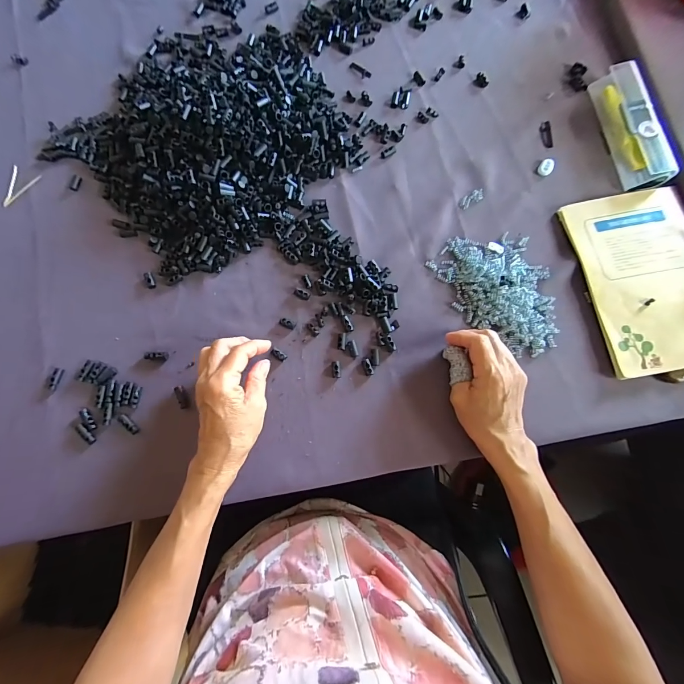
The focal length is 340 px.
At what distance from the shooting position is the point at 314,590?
0.298 metres

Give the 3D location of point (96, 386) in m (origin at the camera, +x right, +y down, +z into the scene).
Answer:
(-0.271, 0.049, 0.366)

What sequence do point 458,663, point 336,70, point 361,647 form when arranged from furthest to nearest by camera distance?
point 336,70
point 361,647
point 458,663

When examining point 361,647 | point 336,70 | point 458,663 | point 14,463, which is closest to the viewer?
point 458,663

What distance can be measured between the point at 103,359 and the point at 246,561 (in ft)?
0.895

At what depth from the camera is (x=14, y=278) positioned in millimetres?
400

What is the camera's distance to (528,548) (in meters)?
0.334

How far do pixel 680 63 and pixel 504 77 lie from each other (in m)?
0.237

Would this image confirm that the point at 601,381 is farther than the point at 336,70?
No

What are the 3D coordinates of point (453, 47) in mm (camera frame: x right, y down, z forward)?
(152, -407, 479)

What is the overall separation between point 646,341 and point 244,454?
1.434ft

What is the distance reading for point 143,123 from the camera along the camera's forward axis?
0.395 m

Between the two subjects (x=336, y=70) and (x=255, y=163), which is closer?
(x=255, y=163)

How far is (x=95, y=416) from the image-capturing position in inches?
14.25

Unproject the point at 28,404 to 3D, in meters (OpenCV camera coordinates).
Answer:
(-0.348, 0.068, 0.365)

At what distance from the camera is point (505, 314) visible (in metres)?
0.385

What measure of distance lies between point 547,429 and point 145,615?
1.358ft

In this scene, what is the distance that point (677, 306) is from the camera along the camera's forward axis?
38.9 centimetres

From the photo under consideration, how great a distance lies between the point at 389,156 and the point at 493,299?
8.77 inches

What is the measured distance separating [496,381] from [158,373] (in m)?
0.349

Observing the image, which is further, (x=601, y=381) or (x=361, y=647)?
(x=601, y=381)

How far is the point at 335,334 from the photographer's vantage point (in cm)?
38.6

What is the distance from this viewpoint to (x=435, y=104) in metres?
0.459
